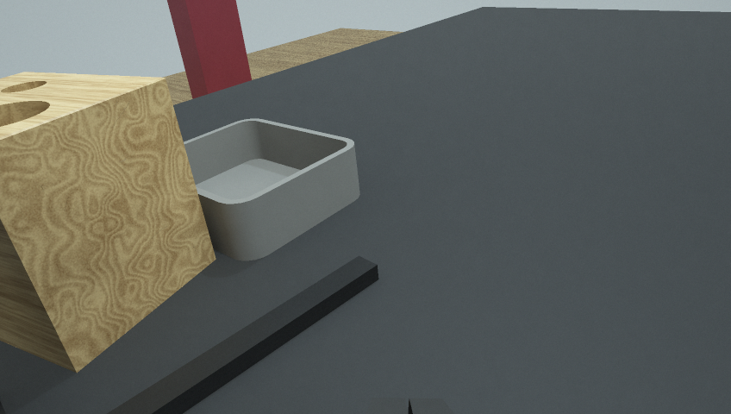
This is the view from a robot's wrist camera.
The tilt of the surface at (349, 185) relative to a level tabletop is 90 deg.
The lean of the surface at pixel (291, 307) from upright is 90 deg.
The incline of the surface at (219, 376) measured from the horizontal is 90 deg.
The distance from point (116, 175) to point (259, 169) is 12 cm.
